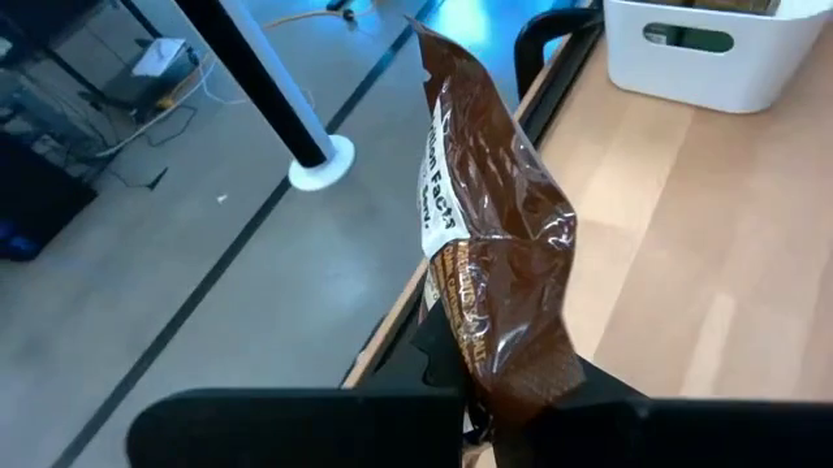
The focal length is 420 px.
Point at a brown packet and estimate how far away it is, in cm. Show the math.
Pixel: (496, 209)
Edge pixels: (421, 224), (575, 217)
Size in pixels = sqrt((575 - 421)^2 + (224 - 217)^2) = 154 px
Real size ≈ 3.0 cm
Depth = focal length * real size / size in pixels = 420 * 3.0 / 154 = 8.2 cm
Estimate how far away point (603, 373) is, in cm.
6.4
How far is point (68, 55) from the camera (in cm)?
277.1
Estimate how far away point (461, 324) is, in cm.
7.3
